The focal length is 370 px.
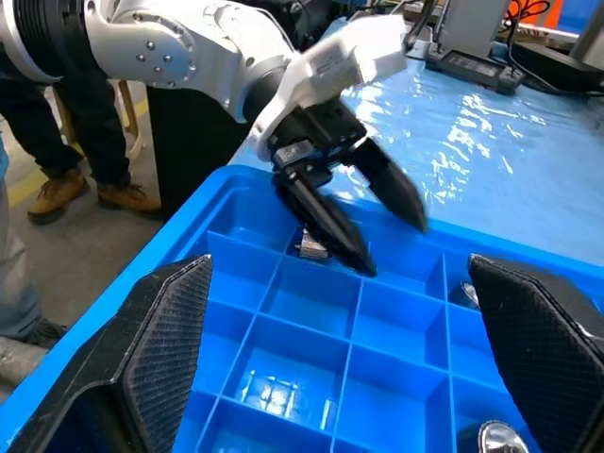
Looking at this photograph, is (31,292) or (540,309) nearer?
(540,309)

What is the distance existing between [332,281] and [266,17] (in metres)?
0.19

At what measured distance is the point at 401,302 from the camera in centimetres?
22.9

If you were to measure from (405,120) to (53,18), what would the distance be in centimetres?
40.6

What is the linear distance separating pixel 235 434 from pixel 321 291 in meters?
0.10

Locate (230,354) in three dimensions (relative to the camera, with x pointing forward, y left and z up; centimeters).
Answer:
(21.0, 3.7, -7.2)

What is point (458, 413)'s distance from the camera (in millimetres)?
197

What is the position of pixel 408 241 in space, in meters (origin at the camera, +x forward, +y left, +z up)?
(0.258, -0.077, -0.010)

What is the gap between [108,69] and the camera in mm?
251

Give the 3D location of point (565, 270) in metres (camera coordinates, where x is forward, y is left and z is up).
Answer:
(0.242, -0.177, -0.028)

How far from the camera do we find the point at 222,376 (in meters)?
0.20

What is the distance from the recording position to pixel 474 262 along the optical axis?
0.322 ft

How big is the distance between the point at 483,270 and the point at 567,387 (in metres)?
0.03

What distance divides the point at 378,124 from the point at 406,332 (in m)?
0.32

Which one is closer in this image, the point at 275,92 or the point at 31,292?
the point at 275,92

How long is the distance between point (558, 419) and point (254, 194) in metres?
0.22

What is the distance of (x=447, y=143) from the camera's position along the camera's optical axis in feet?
1.53

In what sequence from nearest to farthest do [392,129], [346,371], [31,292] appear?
[346,371], [392,129], [31,292]

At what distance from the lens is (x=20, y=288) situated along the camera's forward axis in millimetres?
818

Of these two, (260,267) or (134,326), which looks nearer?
(134,326)

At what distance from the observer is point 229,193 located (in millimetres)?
267

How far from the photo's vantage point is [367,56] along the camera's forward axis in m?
0.18

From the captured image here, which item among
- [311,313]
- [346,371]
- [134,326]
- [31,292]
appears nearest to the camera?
[134,326]
